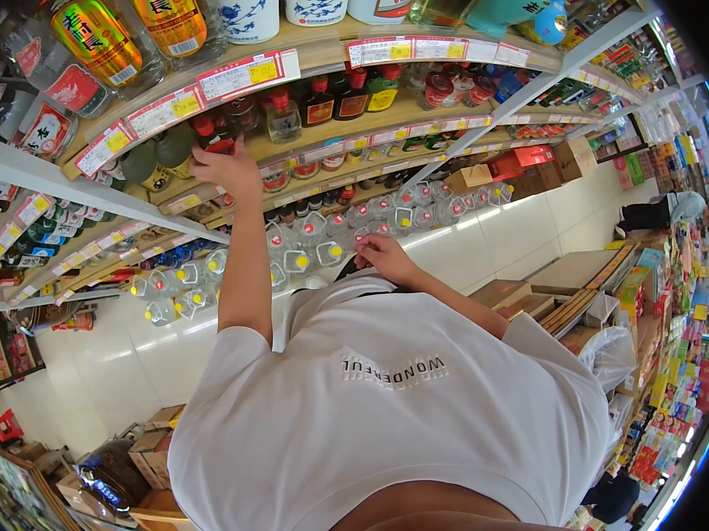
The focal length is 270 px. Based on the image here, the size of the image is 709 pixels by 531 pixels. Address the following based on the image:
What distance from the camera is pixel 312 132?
20.60 inches

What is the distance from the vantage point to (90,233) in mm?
435

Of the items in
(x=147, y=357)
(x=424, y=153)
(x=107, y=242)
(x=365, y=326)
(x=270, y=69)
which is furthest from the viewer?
(x=147, y=357)

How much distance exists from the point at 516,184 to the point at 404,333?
6.119ft

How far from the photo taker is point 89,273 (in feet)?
2.175

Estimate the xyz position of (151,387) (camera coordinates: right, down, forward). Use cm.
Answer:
(-146.2, 90.0, 142.7)

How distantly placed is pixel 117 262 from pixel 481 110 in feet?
4.229

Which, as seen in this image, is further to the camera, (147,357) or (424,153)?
(147,357)

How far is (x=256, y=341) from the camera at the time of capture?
13.95 inches

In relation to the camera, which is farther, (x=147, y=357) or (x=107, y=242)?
(x=147, y=357)

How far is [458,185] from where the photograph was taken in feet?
4.511

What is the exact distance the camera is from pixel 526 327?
0.331 metres

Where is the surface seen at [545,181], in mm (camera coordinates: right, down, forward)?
(1194, -511, 1322)

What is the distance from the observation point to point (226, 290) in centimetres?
41.3

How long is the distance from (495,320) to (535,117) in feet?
2.350

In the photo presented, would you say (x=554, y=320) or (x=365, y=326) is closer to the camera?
(x=365, y=326)

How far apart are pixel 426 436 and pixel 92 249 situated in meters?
0.803

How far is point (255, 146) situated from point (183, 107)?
29.9 centimetres

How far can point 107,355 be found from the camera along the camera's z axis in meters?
1.316

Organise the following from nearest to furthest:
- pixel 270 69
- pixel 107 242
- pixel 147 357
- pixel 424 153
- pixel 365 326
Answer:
pixel 270 69 → pixel 365 326 → pixel 107 242 → pixel 424 153 → pixel 147 357

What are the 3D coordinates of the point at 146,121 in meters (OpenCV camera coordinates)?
(-0.230, -0.166, 0.207)

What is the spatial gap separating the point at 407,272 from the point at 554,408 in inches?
13.85

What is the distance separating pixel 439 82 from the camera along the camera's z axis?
1.544 ft
